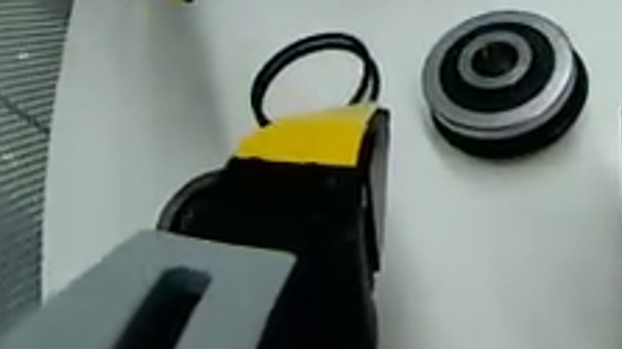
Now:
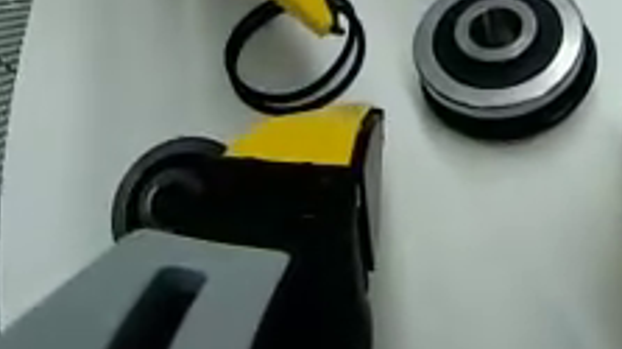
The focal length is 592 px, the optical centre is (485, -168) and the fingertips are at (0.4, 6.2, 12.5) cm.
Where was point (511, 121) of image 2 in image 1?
[510, 141]
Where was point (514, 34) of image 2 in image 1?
[511, 64]
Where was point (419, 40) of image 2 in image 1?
[427, 73]
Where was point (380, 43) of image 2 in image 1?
[392, 77]
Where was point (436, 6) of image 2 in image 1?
[441, 43]
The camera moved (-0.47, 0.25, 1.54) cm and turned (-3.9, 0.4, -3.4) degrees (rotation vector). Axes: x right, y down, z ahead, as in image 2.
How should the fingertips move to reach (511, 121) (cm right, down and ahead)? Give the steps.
Same point in image 1: (510, 141)
Lens distortion: too large to triangulate
Depth by eye ~ 12.3 cm
Right of the camera ~ 0.6 cm
Down from the camera ~ 6.5 cm
Offset = (right, down, depth) - fingertips = (0.6, 6.5, 12.3) - (0.4, 6.2, 12.5) = (0.2, 0.3, -0.2) cm
Is that point where the fingertips would close? yes
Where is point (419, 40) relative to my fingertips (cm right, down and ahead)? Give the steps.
Same point in image 1: (427, 73)
Lens distortion: too large to triangulate
Depth by eye ~ 14.0 cm
Right of the camera ~ -1.6 cm
Down from the camera ~ 5.2 cm
Offset = (right, down, depth) - fingertips = (-1.6, 5.2, 14.0) - (0.4, 6.2, 12.5) = (-2.0, -1.0, 1.5) cm
Is that point where the fingertips would close? maybe
